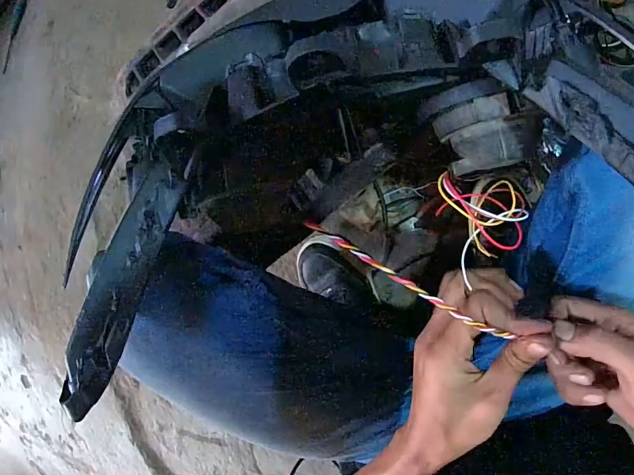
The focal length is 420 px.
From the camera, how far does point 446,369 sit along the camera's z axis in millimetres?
242

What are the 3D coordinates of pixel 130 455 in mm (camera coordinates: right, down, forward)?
(-548, 587, 959)

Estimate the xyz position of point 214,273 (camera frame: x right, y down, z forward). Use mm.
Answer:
(-82, 29, 325)

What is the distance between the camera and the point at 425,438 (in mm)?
262

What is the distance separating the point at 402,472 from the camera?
281mm

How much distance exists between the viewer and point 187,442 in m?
0.88

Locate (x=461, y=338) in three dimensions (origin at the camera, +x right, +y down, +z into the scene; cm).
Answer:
(8.8, 6.4, 24.3)

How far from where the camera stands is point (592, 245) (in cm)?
24.6

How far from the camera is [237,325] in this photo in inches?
12.69

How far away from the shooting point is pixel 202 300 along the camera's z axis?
317 millimetres

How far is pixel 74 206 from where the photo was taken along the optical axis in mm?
795

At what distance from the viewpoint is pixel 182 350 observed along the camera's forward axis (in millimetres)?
308
